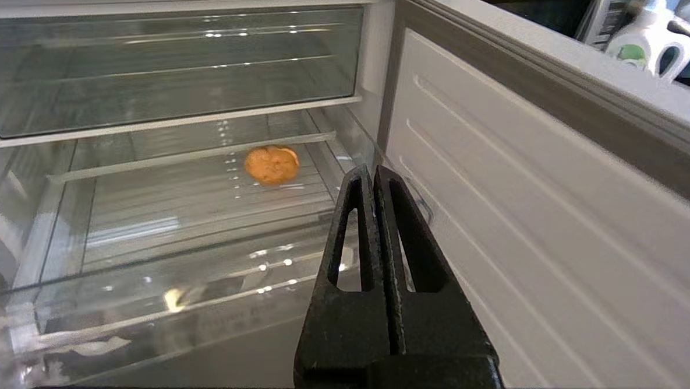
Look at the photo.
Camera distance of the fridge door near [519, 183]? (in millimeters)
323 mm
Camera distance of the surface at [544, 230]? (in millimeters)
307 mm
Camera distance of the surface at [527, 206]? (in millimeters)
319 mm
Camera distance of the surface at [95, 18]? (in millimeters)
394 mm
